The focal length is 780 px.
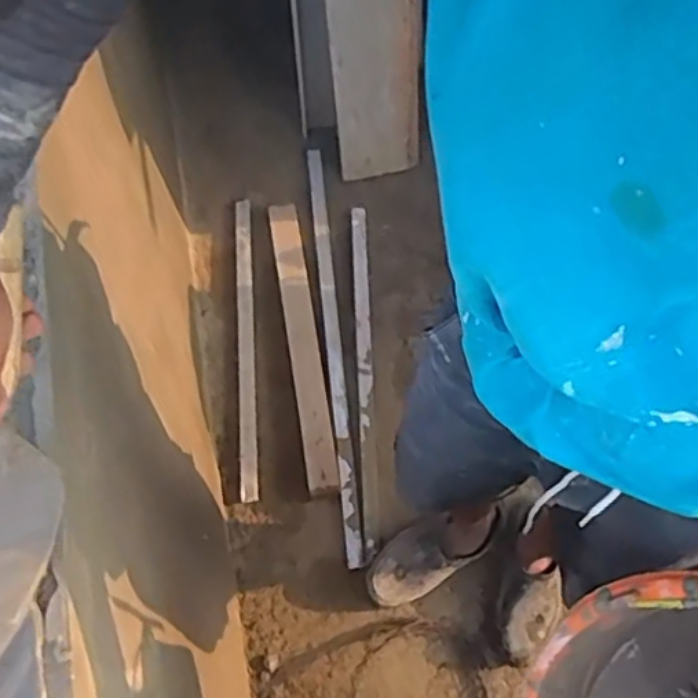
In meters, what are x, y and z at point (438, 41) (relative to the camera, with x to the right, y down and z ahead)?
(0.034, -0.117, 0.305)

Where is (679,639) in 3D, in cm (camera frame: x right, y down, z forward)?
(29.8, 26.2, 69.1)

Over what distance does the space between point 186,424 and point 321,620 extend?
42.0 cm

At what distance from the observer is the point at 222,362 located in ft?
5.040

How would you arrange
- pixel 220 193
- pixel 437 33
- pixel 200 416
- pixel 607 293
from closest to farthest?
pixel 437 33 → pixel 607 293 → pixel 200 416 → pixel 220 193

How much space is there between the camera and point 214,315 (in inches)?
62.12

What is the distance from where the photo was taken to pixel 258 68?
4.982ft

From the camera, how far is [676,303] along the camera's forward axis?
364 mm

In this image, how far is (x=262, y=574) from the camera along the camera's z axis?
1.341 metres

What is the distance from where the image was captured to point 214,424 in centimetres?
145.5

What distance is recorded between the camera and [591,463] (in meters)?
0.544

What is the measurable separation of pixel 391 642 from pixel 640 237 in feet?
3.558

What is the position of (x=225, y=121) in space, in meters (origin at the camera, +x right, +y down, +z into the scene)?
(-0.239, -0.438, 1.546)

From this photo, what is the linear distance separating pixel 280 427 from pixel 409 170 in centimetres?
60.9

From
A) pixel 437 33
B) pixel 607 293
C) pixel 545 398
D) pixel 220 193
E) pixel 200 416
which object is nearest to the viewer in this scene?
pixel 437 33

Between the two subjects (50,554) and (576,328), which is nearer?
(576,328)

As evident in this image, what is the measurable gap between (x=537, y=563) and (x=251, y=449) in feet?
1.737

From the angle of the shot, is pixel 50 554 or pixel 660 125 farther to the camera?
pixel 50 554

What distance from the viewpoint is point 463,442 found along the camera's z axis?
722 millimetres

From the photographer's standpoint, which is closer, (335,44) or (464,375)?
(464,375)

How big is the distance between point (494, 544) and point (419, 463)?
56.7 centimetres

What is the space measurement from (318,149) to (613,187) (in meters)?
1.406

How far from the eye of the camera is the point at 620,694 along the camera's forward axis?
683 millimetres
